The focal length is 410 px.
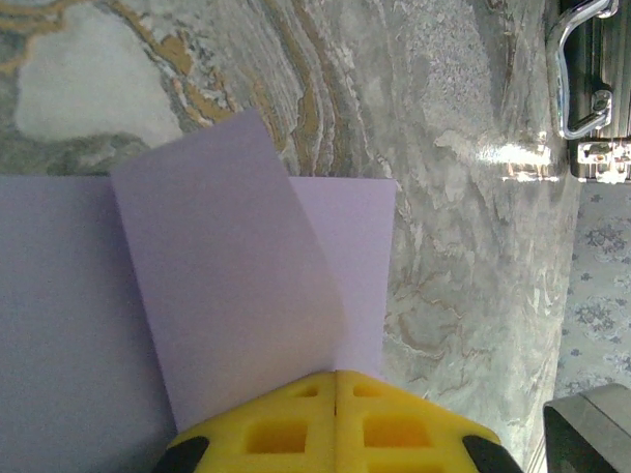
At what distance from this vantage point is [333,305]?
0.310 feet

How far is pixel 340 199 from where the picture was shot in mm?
97

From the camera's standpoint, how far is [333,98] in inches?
3.63

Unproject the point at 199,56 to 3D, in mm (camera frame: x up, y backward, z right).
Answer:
(28, -65, -18)

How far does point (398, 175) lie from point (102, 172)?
3.35 inches

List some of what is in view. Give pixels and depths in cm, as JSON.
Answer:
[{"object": "sheet", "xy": [228, 282], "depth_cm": 7.4}]

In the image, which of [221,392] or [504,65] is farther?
[504,65]

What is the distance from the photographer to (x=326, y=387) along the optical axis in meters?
0.08

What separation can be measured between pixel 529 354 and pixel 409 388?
254 millimetres

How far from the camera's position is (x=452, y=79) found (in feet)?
0.47

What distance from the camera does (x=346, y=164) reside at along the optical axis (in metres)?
0.10

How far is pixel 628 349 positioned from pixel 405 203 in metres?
0.62

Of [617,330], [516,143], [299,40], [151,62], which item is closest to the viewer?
[151,62]

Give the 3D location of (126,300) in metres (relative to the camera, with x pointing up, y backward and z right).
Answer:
(-0.010, -0.062, -0.028)

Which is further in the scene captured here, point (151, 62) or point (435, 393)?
point (435, 393)

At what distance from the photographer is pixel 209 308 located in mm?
71

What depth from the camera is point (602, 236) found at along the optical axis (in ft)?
1.89

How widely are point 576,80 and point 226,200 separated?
329mm
